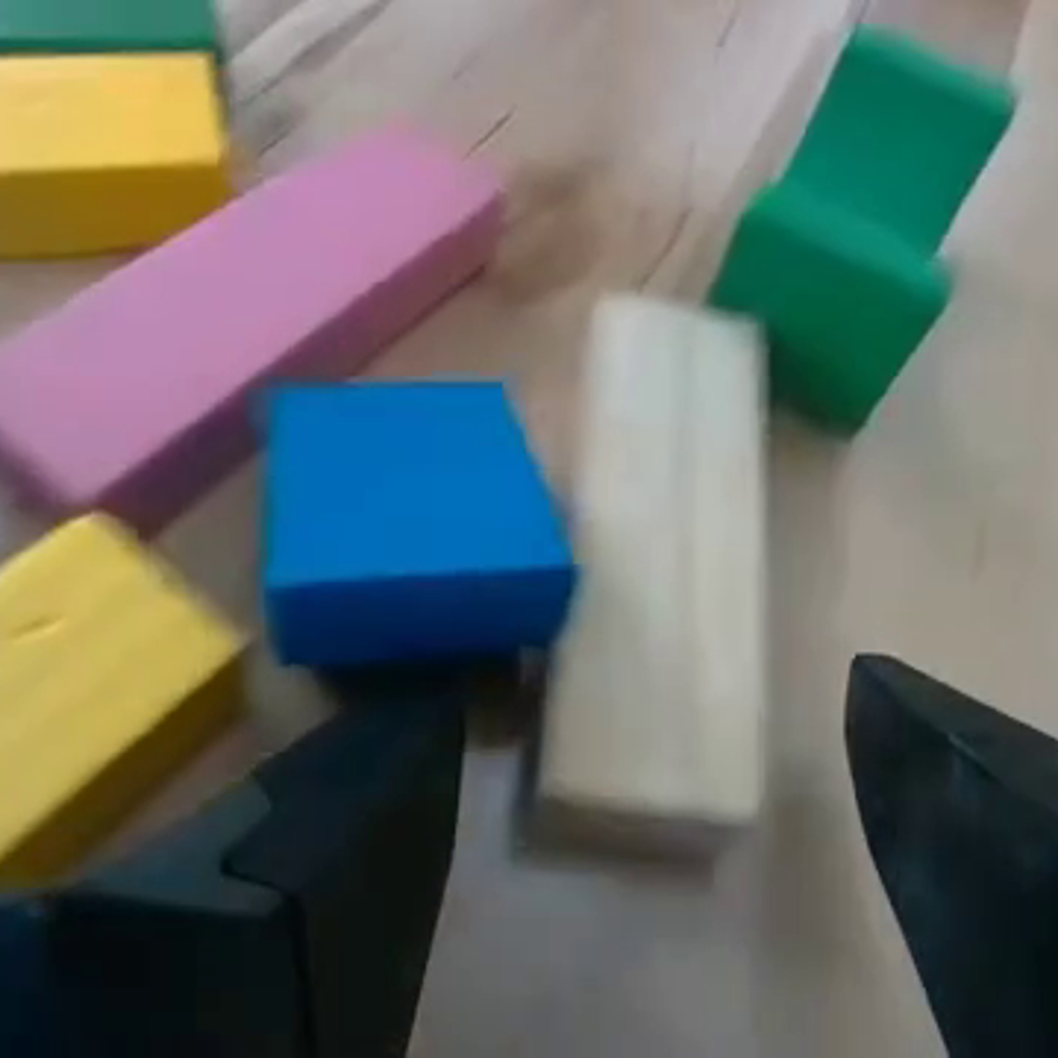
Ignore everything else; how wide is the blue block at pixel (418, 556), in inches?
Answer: I'd estimate 1.2 in.
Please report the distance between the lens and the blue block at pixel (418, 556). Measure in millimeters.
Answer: The blue block at pixel (418, 556) sits about 94 mm away.
